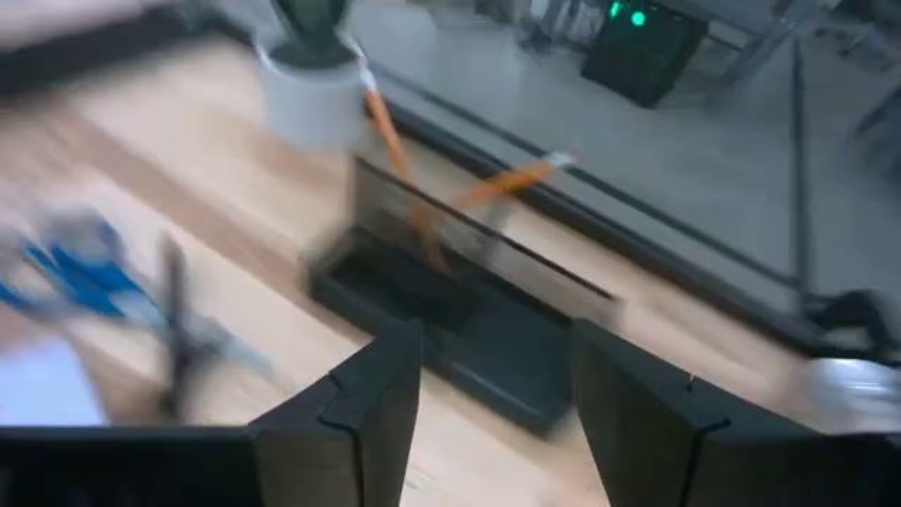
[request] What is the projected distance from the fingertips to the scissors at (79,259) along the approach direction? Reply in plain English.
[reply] About 18.8 cm.
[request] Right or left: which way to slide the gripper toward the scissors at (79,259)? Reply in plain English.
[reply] Easy: left.
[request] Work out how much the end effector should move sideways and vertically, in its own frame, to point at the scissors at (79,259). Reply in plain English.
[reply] Move 26.2 cm to the left and 5.4 cm down.
